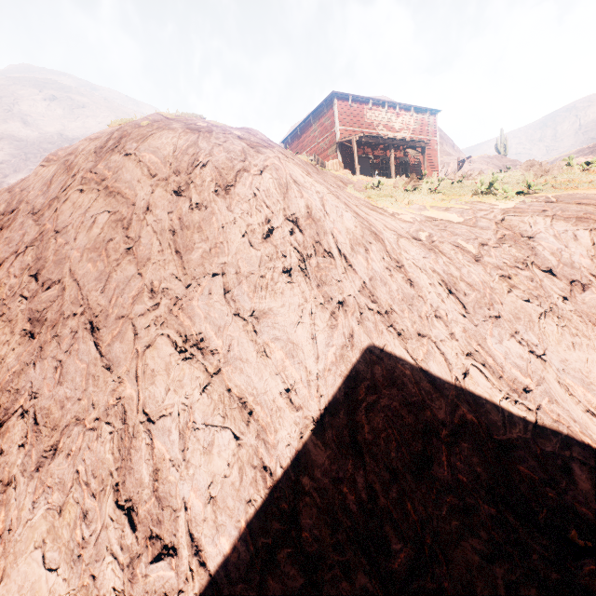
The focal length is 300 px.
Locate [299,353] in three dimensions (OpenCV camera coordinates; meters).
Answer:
(0.02, 0.76, 4.11)

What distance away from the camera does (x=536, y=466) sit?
12.0 ft

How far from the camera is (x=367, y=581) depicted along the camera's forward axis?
2877mm

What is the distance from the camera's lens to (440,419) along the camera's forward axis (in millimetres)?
3834

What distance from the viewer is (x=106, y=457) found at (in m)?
3.34

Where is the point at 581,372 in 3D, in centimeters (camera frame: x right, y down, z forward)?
(420, 111, 441)

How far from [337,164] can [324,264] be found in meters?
12.4

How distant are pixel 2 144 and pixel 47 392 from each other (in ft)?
322

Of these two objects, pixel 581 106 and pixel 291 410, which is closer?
pixel 291 410

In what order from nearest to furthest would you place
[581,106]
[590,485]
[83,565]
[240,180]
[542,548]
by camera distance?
[83,565]
[542,548]
[590,485]
[240,180]
[581,106]

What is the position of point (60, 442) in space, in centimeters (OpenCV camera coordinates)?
(-274, 166, 343)

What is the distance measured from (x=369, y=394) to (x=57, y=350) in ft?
13.8

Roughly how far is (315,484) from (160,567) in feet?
5.49

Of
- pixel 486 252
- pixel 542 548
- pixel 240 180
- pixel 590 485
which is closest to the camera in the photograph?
pixel 542 548

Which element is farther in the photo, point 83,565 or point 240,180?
point 240,180

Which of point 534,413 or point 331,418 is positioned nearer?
point 331,418

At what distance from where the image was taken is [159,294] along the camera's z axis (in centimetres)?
432

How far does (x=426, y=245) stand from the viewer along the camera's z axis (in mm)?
5500

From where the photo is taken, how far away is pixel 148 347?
395 cm

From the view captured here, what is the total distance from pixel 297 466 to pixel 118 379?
96.8 inches

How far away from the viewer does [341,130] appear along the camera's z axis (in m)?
20.3

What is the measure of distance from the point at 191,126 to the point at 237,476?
649 centimetres

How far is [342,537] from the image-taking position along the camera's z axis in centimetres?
308
